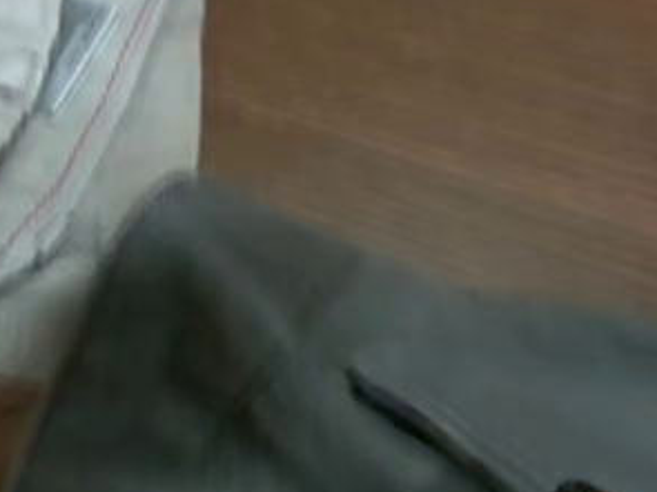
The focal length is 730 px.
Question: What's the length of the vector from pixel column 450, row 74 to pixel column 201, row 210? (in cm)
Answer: Around 9.9cm

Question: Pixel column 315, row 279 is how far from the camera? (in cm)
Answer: Around 21.7cm

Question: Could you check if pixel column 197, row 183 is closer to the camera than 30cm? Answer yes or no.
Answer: Yes

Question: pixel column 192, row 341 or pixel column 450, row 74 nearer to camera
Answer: Pixel column 192, row 341

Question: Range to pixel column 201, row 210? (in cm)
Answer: Around 20.9cm

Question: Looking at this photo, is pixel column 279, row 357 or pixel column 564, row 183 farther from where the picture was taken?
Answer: Pixel column 564, row 183

